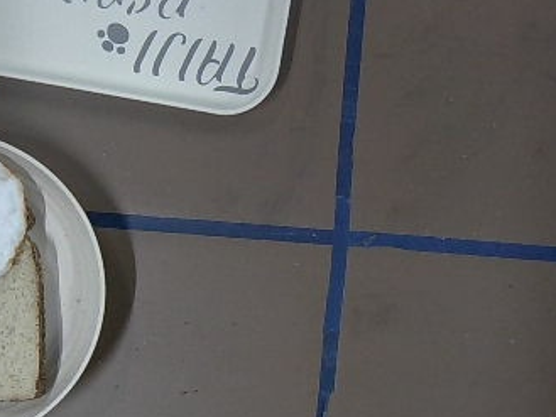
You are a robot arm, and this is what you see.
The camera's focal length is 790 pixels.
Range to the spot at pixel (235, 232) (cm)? 51 cm
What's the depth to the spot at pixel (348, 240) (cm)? 51 cm
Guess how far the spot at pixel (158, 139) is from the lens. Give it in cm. 51 cm
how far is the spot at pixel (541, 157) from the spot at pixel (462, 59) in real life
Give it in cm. 8 cm
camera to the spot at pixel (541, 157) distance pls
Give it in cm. 51 cm
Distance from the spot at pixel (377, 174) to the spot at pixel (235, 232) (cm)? 10 cm
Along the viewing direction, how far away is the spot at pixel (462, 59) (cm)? 51 cm
